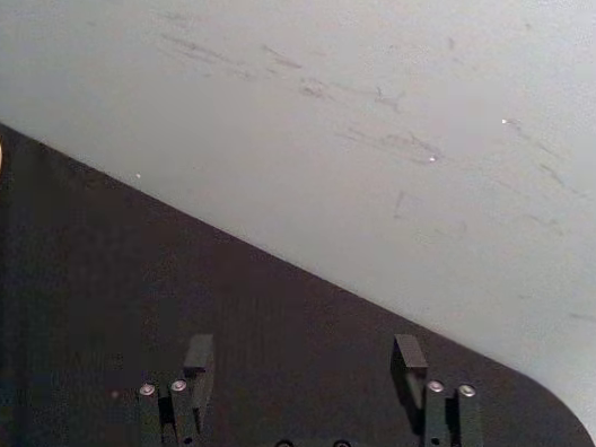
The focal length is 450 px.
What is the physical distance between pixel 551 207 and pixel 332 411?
0.25 metres

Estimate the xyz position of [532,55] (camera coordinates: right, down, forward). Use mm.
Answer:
(178, -128, 338)

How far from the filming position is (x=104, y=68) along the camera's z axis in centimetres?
42.6

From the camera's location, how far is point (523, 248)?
15.66 inches

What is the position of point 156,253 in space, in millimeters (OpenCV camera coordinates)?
(-123, 26, 383)

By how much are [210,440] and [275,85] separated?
0.28 metres

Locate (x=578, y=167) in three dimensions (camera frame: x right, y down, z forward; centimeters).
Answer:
(22.6, -4.5, 36.2)

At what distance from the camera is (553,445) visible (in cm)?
36.5

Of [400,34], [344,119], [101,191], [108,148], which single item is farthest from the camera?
[108,148]

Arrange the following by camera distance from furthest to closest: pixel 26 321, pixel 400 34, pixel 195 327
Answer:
pixel 400 34
pixel 195 327
pixel 26 321

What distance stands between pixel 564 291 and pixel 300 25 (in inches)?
12.98

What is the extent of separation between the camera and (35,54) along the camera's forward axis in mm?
438

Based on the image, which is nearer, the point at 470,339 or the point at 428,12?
the point at 428,12

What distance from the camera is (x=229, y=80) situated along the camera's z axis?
1.315 feet

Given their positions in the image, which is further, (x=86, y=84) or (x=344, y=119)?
(x=86, y=84)

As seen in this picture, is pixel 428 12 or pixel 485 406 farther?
pixel 485 406

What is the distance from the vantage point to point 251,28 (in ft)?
1.24

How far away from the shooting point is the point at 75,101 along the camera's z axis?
0.45 metres

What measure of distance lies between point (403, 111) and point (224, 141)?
0.17 meters

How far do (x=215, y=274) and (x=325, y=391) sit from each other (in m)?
0.14

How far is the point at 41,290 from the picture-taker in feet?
1.00

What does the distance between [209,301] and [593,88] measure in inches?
13.31

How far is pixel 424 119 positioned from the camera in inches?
14.73
